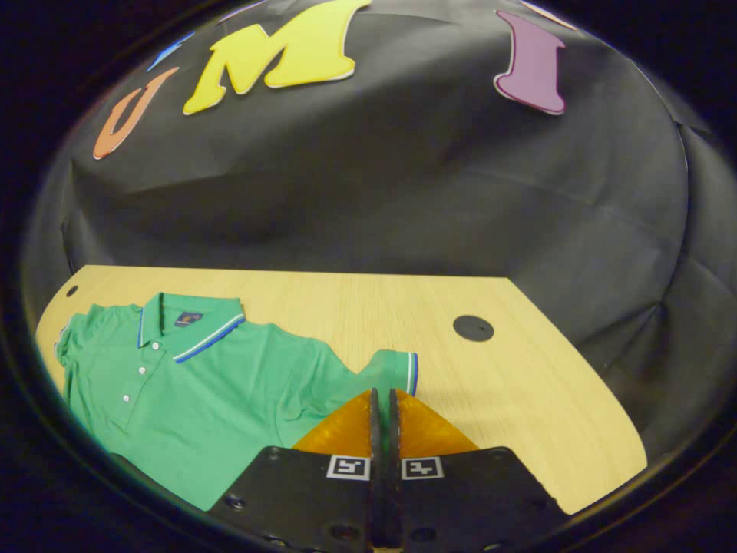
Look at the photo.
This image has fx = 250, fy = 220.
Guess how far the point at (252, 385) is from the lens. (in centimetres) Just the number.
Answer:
19
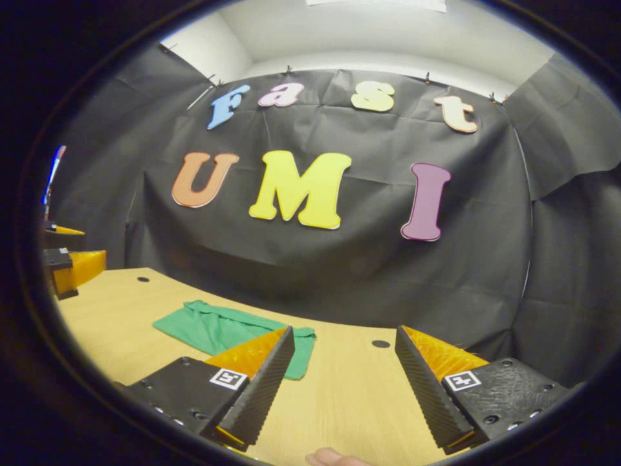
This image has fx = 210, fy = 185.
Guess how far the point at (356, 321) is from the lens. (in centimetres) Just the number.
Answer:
66
